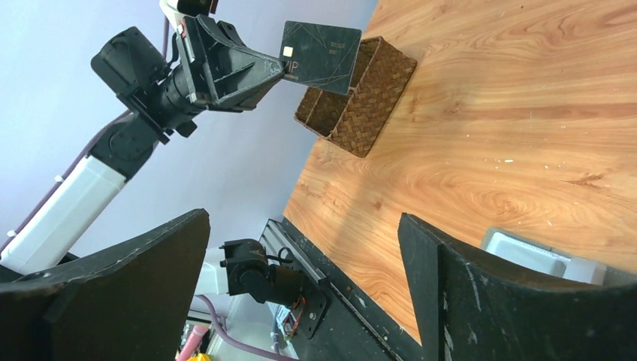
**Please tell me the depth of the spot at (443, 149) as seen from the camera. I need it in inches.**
16.4 inches

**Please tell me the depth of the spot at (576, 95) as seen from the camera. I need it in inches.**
11.6 inches

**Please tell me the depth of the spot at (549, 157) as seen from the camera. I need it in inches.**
11.6 inches

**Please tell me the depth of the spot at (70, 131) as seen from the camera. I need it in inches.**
26.1 inches

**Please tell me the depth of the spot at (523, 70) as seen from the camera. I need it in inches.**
14.0 inches

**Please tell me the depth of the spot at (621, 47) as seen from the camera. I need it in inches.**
11.0 inches

